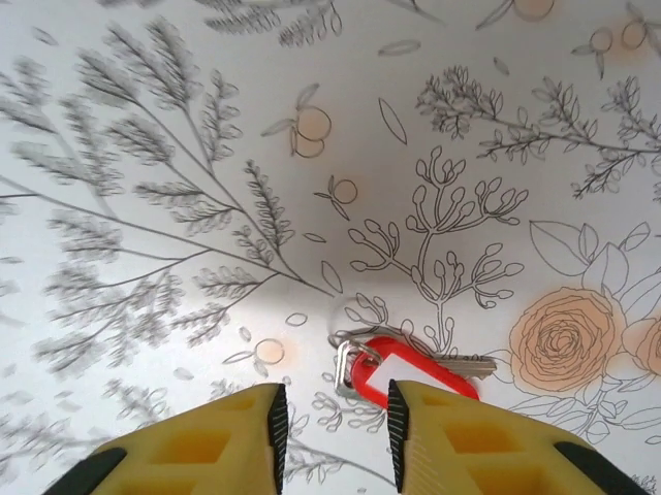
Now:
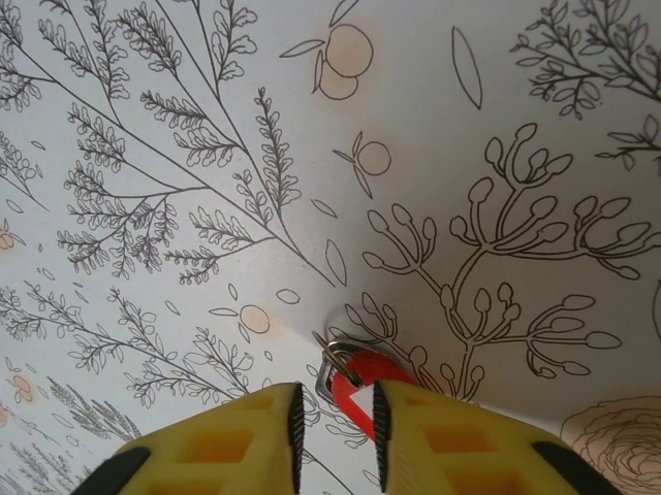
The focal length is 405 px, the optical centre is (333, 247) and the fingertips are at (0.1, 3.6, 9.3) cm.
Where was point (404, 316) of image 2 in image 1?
[390, 300]
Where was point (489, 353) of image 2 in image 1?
[452, 305]
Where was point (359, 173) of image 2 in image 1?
[337, 205]
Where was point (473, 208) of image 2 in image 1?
[418, 208]
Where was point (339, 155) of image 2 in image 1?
[319, 195]
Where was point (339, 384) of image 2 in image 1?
[356, 374]
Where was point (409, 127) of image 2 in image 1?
[364, 165]
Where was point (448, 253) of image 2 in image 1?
[409, 243]
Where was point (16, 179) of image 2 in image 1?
out of view
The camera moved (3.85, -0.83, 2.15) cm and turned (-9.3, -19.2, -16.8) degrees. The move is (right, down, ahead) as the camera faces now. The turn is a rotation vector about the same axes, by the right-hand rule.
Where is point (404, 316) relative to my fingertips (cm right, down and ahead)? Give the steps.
Match in image 1: (390, 300)
Lens distortion: small
Without the rotation = (390, 300) rotated by (9.3, 19.2, 16.8) degrees = (527, 273)
Disparity in x = 527 - 404 = 123 px
Pixels from centre = 527 - 333 = 194 px
Depth = (focal length · move right - pixels from centre · move ahead) / disparity = (405 · 3.85 - 194 · 2.15) / 123 = (1559.25 - 417.1) / 123 = 1142.15 / 123 = 9.3 cm
Right of the camera = (x - centre x) · depth / focal length = (404 - 333) · 9.3 / 405 = 1.6 cm
Down from the camera = (y - centre y) · depth / focal length = (316 - 247) · 9.3 / 405 = 1.6 cm
Offset = (right, down, depth) - fingertips = (1.6, 1.6, 9.3) - (0.1, 3.6, 9.3) = (1.5, -2.0, 0.0) cm
Would closing now pinch that exact spot? maybe
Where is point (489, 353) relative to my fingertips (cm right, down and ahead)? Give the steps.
Match in image 1: (452, 305)
Lens distortion: small
Without the rotation = (452, 305) rotated by (9.3, 19.2, 16.8) degrees = (600, 302)
Disparity in x = 600 - 489 = 111 px
Pixels from centre = 600 - 333 = 267 px
Depth = (focal length · move right - pixels from centre · move ahead) / disparity = (405 · 3.85 - 267 · 2.15) / 111 = (1559.25 - 574.05) / 111 = 985.2 / 111 = 8.9 cm
Right of the camera = (x - centre x) · depth / focal length = (489 - 333) · 8.9 / 405 = 3.4 cm
Down from the camera = (y - centre y) · depth / focal length = (353 - 247) · 8.9 / 405 = 2.3 cm
Offset = (right, down, depth) - fingertips = (3.4, 2.3, 8.9) - (0.1, 3.6, 9.3) = (3.3, -1.3, -0.4) cm
Would closing now pinch that exact spot? maybe
